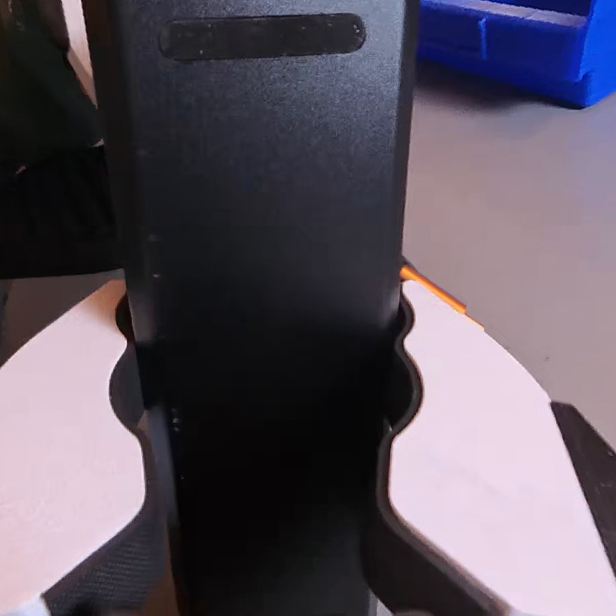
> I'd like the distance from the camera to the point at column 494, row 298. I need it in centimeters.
Approximately 24.3 centimeters.
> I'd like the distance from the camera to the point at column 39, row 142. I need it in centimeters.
Approximately 36.8 centimeters.
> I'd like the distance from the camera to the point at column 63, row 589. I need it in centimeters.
Approximately 6.1 centimeters.
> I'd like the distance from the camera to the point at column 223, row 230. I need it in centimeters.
Approximately 9.1 centimeters.
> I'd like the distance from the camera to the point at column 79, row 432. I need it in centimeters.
Approximately 8.1 centimeters.
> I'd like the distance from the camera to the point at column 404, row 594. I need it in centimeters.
Approximately 7.2 centimeters.
